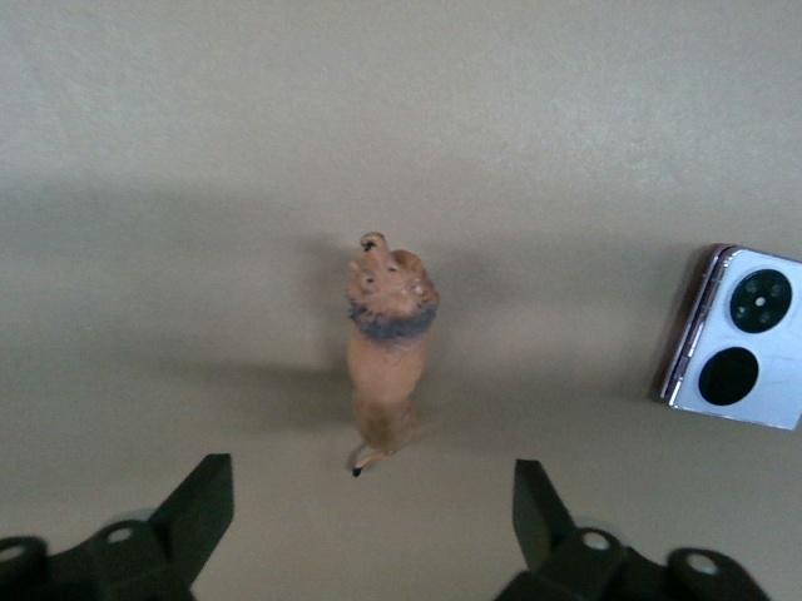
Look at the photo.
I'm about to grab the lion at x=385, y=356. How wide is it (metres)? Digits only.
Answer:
0.030
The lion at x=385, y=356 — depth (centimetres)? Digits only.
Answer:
18.3
